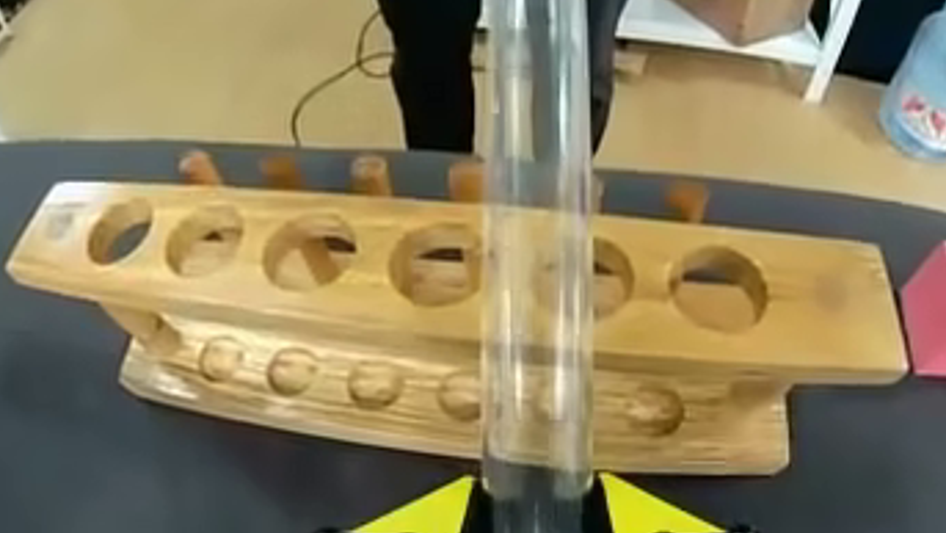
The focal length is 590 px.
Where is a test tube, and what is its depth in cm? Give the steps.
Location: (533, 125)
Edges: (484, 396), (591, 396)
Apparent size = 591 - 484 = 107 px
True size ≈ 1.9 cm
Distance = focal length · true size / apparent size = 590 · 1.9 / 107 = 10.5 cm
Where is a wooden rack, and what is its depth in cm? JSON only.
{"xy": [801, 316], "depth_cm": 11.6}
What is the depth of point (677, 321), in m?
0.11
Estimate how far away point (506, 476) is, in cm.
9.7
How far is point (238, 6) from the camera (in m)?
1.72
